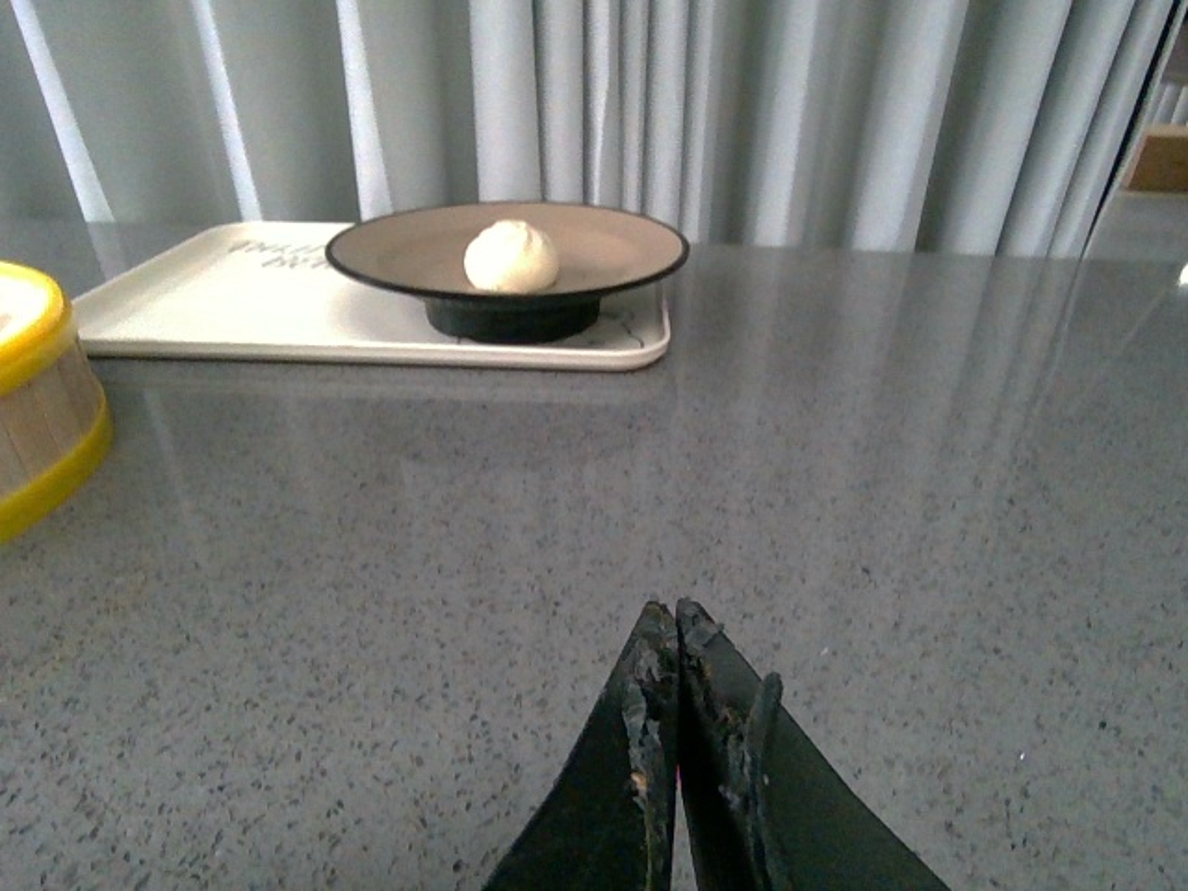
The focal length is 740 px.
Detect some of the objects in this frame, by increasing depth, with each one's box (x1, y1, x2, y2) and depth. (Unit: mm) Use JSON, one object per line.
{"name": "yellow and wooden container", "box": [0, 262, 111, 542], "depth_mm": 299}
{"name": "cream round ball", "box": [464, 219, 561, 295], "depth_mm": 443}
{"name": "brown and black bowl", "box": [325, 202, 689, 343], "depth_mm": 518}
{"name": "cream tray", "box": [74, 223, 670, 371], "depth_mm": 533}

